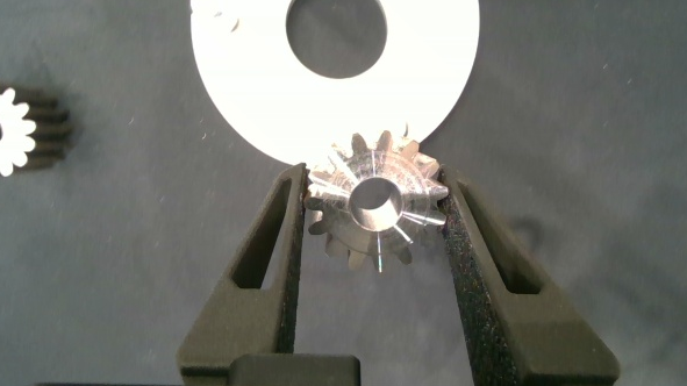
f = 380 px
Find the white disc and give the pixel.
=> (247,91)
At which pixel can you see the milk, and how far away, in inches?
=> can't see any milk
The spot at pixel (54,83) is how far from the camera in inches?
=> 7.3 in
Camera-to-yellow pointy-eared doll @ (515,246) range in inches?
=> not in frame
